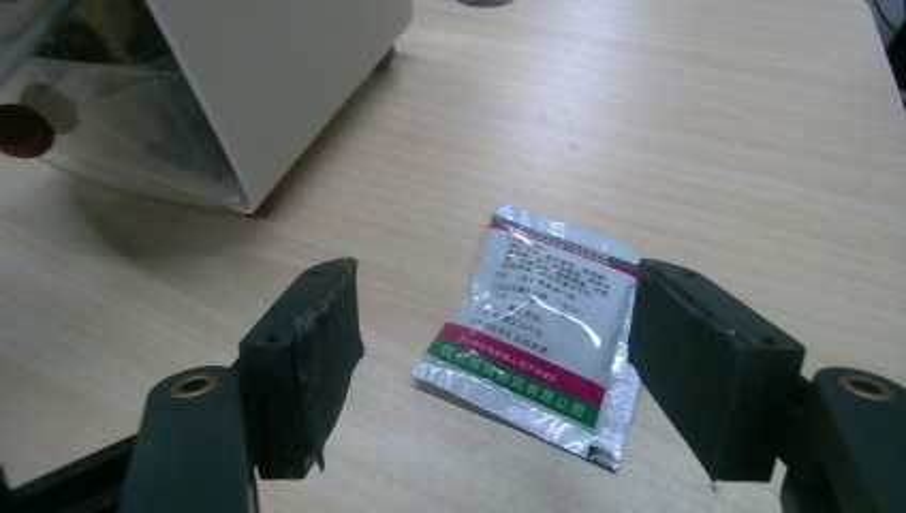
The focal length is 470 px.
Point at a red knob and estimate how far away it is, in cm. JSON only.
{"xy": [26, 131], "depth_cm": 14.9}
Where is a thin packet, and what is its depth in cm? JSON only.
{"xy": [526, 353], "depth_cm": 15.5}
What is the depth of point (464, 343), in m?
0.157
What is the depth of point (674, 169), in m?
0.216
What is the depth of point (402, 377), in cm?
15.8
